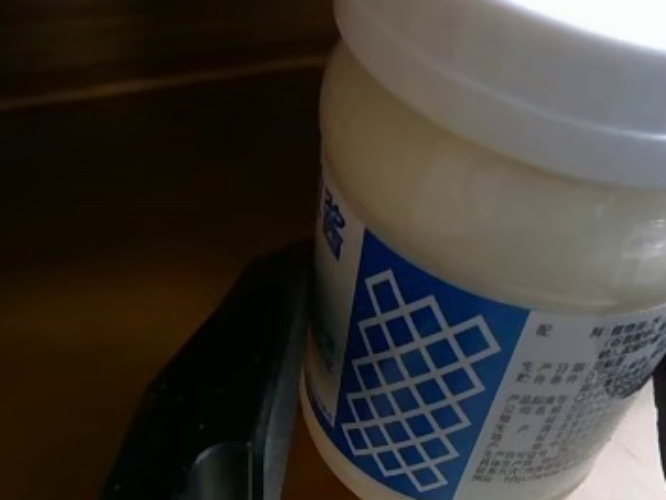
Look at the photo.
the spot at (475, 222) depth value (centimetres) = 6.7
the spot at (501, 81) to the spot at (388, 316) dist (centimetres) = 3.3
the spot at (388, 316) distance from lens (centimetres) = 8.1
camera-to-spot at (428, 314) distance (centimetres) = 7.7
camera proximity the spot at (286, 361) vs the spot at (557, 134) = spot at (557, 134)
